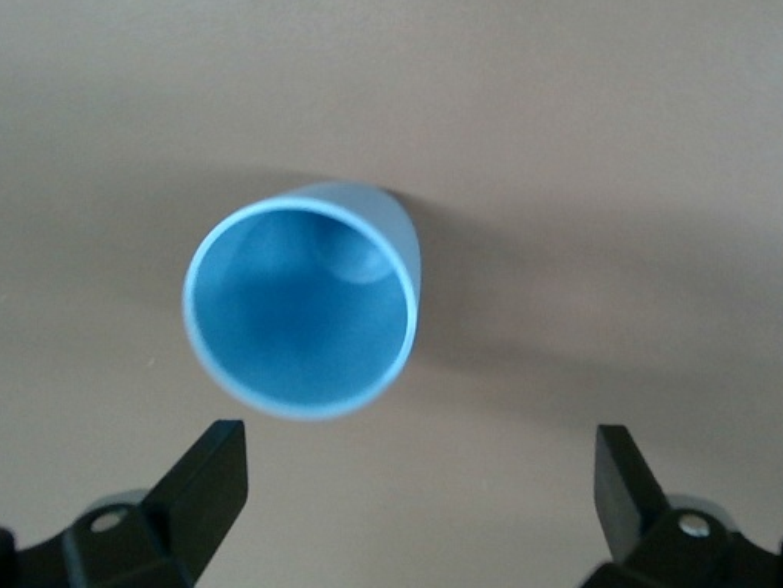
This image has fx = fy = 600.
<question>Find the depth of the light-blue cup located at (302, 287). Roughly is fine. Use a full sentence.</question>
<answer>The light-blue cup located at (302, 287) appears at a camera distance of 11 inches.</answer>
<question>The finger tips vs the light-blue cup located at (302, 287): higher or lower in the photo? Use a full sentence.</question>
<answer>The finger tips are lower in the photo.</answer>
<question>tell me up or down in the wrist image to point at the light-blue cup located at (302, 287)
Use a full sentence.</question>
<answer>The gripper, to aim squarely at the light-blue cup located at (302, 287), must move in the image up.</answer>
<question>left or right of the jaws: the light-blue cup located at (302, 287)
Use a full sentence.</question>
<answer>To bring the tool in line with the light-blue cup located at (302, 287), nudge it left.</answer>
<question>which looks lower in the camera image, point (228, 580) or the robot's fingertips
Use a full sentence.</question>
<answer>Point (228, 580) is lower in the camera image.</answer>
